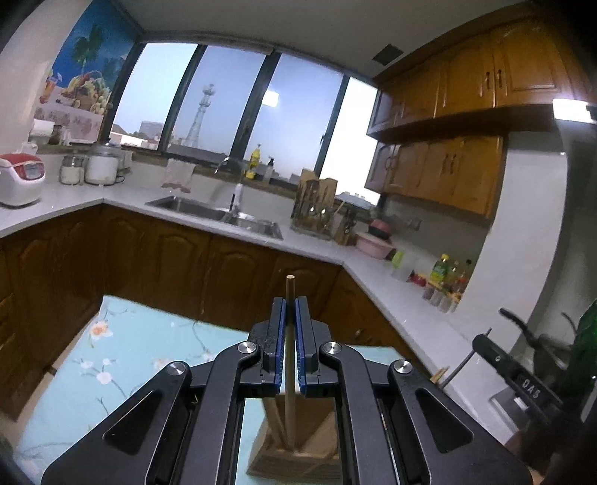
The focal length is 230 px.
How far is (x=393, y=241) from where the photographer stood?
5.501 ft

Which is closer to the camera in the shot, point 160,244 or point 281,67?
point 160,244

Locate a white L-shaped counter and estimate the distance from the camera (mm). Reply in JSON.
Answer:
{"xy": [377, 280], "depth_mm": 1050}

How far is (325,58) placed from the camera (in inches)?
57.55

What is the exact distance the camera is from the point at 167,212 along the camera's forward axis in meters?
1.089

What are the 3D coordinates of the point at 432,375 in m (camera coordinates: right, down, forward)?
(0.391, 0.352, 0.455)

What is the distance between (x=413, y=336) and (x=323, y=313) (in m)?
0.752

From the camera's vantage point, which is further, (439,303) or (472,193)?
(439,303)

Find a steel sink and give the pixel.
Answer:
(216,215)

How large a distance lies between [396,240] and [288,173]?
39.25 inches

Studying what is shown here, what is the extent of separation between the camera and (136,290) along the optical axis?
1.145 m

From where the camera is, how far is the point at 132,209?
3.331ft

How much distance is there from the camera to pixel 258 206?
1.634 m

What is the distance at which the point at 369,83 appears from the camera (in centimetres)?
155.8

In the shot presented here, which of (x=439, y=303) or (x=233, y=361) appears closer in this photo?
(x=233, y=361)

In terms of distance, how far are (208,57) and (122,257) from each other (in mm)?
1744

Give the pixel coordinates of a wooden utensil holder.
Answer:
(272, 453)

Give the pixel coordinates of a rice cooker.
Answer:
[21, 179]

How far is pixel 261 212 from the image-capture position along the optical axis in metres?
1.645

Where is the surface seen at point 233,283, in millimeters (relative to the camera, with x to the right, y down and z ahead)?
(-287, 204, 1203)

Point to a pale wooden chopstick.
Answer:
(289, 358)

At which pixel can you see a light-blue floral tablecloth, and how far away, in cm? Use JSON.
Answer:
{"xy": [123, 358], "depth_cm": 29.7}

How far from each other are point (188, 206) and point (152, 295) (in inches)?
23.76
